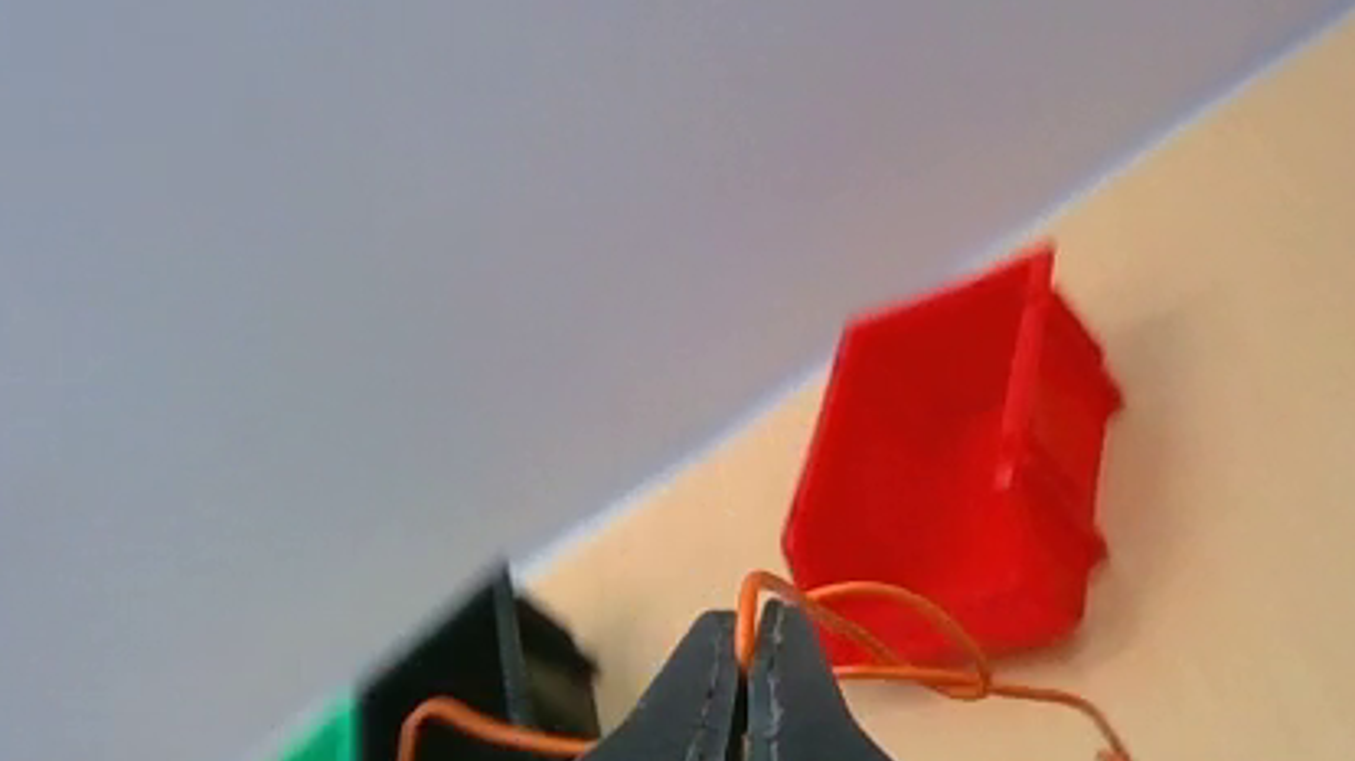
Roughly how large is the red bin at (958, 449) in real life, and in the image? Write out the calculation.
Physical size ≈ 15.7 cm
Opposite edges: (927, 595), (1028, 253)
Size in pixels = √((1028 - 927)² + (595 - 253)²) = 357 px
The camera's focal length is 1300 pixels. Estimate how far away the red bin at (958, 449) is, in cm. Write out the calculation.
Distance = focal length × physical size / size in pixels = 1300 × 15.7 / 357 = 57.2 cm
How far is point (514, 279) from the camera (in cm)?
75.5
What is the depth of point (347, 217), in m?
0.722
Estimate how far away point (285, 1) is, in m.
0.638
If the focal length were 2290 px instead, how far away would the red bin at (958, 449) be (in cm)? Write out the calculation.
Distance = focal length × physical size / size in pixels = 2290 × 15.7 / 357 = 100.7 cm
